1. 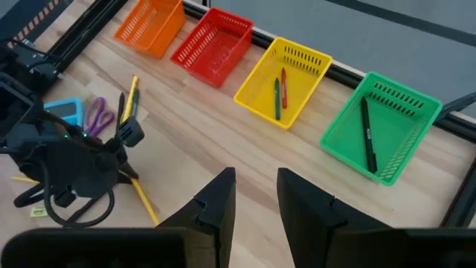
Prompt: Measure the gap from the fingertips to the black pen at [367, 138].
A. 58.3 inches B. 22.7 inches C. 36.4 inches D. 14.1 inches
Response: D. 14.1 inches

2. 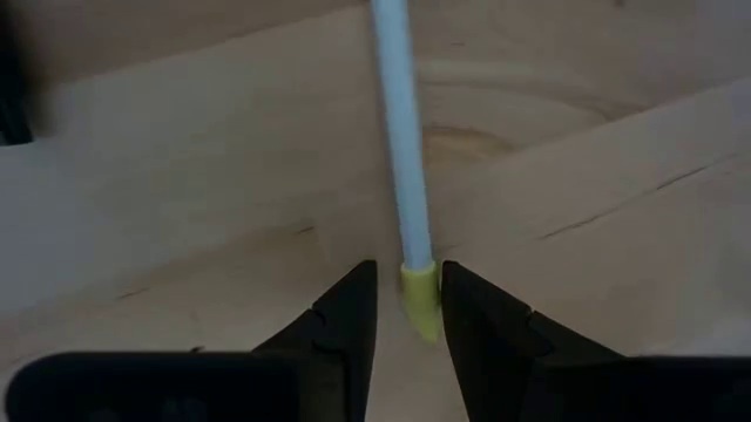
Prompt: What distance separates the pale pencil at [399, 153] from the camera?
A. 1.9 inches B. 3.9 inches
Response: B. 3.9 inches

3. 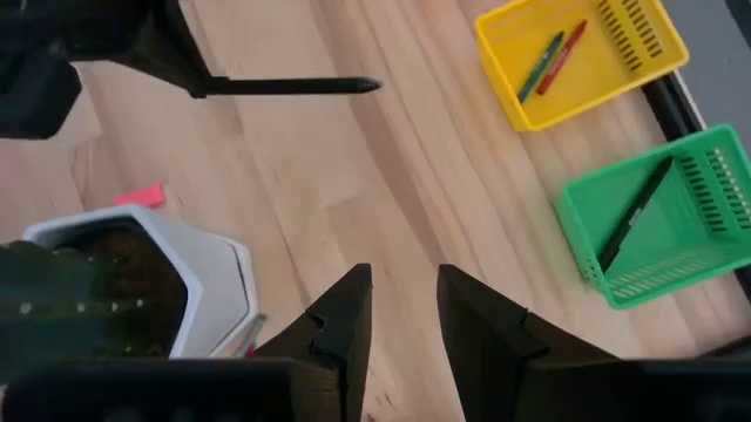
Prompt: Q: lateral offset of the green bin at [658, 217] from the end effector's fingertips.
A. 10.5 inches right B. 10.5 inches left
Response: A. 10.5 inches right

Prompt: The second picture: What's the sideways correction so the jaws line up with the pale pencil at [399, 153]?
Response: 0.2 inches left

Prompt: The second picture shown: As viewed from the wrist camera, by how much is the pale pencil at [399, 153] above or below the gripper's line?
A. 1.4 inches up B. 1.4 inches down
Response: A. 1.4 inches up

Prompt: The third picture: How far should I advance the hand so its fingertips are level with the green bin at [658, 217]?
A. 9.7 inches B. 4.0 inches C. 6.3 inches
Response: A. 9.7 inches

